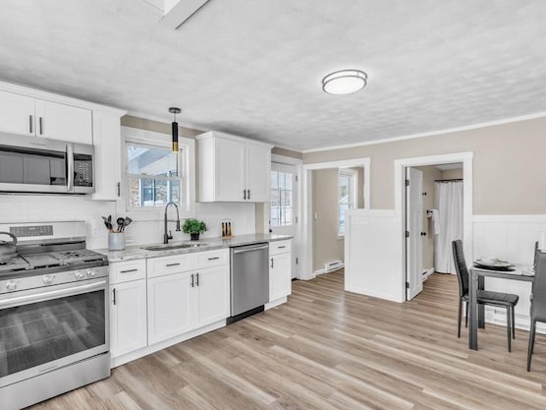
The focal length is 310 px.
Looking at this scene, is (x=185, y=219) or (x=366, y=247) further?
(x=366, y=247)

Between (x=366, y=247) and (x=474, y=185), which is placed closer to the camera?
(x=474, y=185)

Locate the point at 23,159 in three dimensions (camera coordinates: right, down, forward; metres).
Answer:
(-1.94, -0.35, 2.38)

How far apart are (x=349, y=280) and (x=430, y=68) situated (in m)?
3.42

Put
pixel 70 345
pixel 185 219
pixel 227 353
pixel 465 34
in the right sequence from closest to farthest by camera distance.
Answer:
pixel 465 34
pixel 70 345
pixel 227 353
pixel 185 219

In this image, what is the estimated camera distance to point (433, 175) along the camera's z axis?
6352 mm

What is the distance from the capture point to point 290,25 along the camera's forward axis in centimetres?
176

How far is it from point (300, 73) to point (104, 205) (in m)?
2.27

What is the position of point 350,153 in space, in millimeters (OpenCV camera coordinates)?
(1234, -820, 5028)

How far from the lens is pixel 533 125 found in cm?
349

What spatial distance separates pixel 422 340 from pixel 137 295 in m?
2.79

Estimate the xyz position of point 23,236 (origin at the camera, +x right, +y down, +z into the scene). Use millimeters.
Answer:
(-2071, 260, 2537)

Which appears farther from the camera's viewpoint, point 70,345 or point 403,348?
point 403,348

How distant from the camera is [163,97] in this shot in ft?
9.48

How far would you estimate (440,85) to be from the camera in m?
2.64

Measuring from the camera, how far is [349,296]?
4.67 m

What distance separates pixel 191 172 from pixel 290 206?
6.97ft

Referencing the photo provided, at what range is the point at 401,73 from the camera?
2.40 meters

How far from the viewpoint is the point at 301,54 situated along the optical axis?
2099 millimetres

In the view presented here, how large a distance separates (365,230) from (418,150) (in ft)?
4.45

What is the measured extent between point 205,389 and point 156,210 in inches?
78.1

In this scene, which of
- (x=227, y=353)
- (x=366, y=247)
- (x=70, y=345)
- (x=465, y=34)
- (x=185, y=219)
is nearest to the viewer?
(x=465, y=34)

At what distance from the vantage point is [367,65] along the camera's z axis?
2273mm
